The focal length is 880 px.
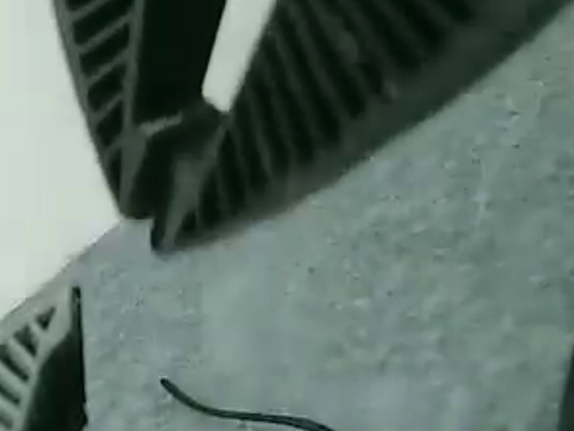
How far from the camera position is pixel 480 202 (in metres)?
0.452

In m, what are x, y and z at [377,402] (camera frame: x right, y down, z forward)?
(0.037, 0.078, 0.385)

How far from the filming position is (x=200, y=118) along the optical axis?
111mm

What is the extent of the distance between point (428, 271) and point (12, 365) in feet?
1.118

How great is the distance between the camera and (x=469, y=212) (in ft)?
1.474

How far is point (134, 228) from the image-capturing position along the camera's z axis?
57.5cm

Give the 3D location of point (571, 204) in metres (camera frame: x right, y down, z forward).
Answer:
(0.128, -0.006, 0.425)

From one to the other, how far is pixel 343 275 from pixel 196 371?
0.088 metres

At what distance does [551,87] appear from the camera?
1.622 feet

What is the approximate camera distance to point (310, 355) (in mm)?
421

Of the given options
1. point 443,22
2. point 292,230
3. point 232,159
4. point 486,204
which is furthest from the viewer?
point 292,230

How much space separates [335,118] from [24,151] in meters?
0.509

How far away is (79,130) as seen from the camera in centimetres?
58.4

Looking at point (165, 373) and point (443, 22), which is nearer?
point (443, 22)

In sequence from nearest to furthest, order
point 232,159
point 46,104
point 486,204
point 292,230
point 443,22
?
point 443,22 < point 232,159 < point 486,204 < point 292,230 < point 46,104

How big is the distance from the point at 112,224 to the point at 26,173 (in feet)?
0.246

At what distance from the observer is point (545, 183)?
441mm

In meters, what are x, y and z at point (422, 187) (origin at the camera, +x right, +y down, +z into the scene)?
(0.071, -0.015, 0.481)

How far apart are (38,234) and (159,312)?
0.138m

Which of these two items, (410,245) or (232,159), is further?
(410,245)

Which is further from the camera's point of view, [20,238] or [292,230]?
[20,238]

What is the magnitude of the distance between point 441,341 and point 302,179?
31.2 cm

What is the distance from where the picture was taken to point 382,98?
84 millimetres
